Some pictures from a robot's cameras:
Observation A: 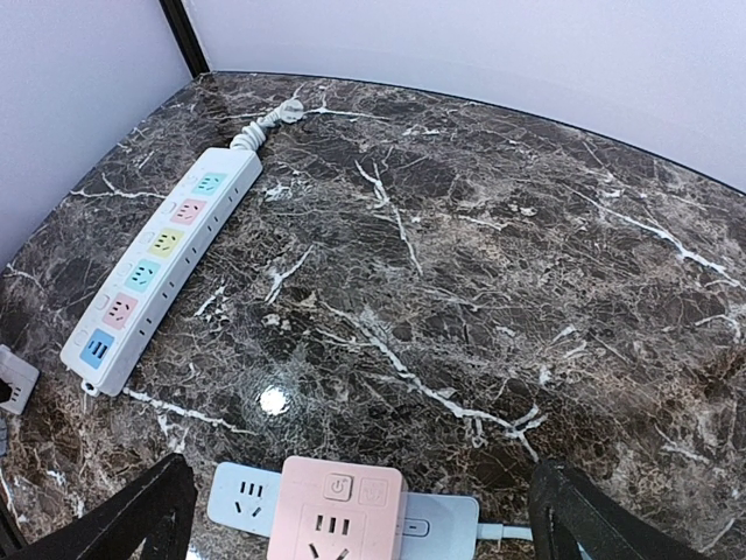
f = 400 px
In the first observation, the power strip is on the left.
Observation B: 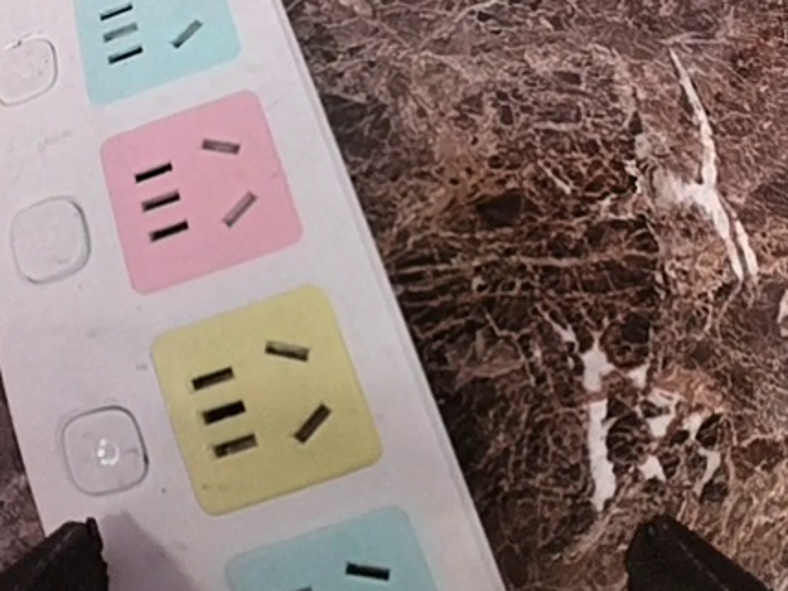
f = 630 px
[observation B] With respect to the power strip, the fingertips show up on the right side of the frame.
